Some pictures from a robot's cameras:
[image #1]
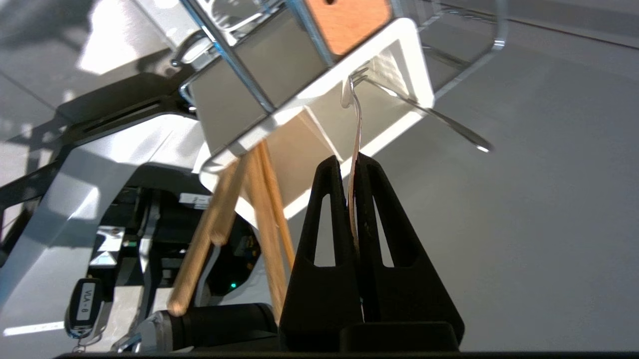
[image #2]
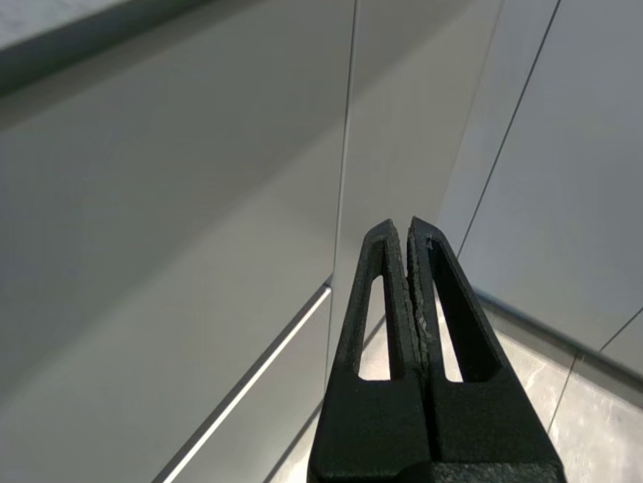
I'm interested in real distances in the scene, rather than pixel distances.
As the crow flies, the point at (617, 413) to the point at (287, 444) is 66 cm.
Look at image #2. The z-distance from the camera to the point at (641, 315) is 75 cm.
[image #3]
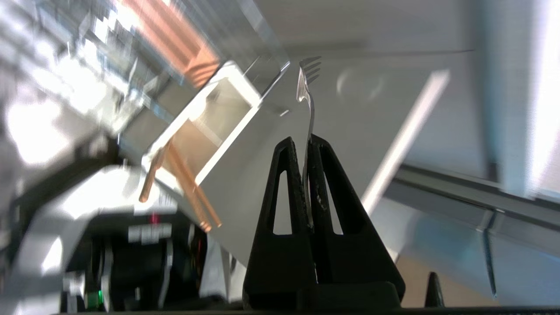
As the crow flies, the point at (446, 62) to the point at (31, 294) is 84 cm.
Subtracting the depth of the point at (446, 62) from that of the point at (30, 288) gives 19 cm.
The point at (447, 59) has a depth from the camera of 37 cm.
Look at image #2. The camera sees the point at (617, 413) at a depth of 88 cm.
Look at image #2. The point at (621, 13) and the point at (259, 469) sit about 72 cm from each other.
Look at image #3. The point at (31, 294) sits 56 cm from the camera.
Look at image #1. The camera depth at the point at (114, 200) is 51 cm.
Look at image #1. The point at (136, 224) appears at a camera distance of 55 cm.
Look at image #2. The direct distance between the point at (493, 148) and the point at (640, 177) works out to 20 cm.
